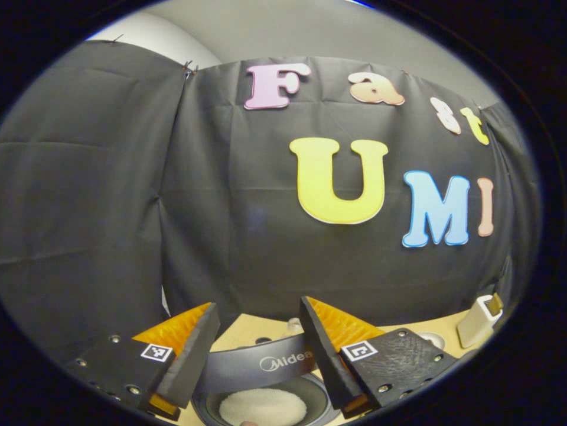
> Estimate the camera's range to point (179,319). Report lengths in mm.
102
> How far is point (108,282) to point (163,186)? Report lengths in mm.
515
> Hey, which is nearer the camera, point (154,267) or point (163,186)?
point (154,267)
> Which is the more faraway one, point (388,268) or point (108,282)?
point (388,268)
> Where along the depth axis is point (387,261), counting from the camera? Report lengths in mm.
660
